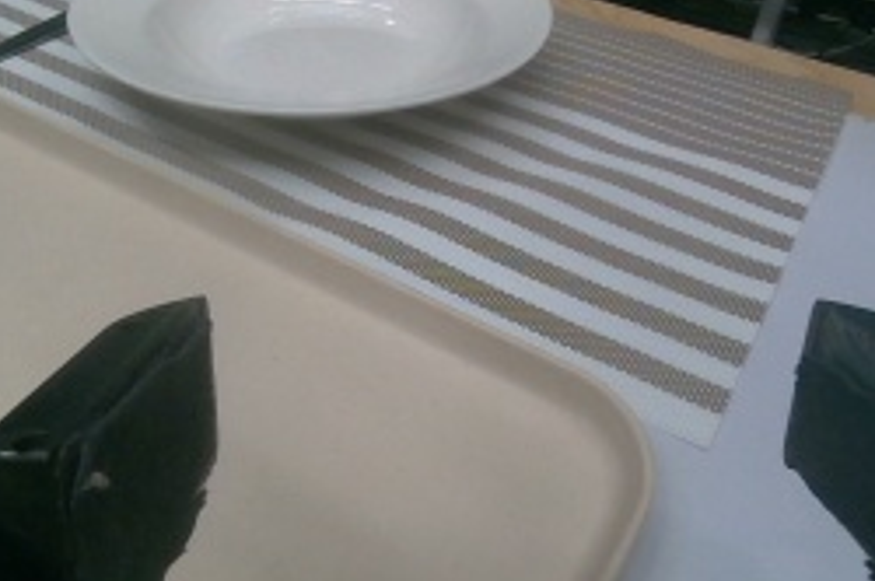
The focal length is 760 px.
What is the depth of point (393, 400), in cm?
22.0
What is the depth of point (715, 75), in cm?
38.4
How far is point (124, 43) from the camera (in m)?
0.318
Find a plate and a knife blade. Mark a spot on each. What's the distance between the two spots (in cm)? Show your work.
Plate: pixel (306, 15), depth ≈ 39.3 cm
Knife blade: pixel (43, 33), depth ≈ 37.9 cm
Gap across the image ≈ 13.0 cm
Depth gap = 39.3 - 37.9 = 1.4 cm
Straight-line distance = √(gap across the image² + depth gap²) = √(13.0² + 1.4²) = 13.1 cm
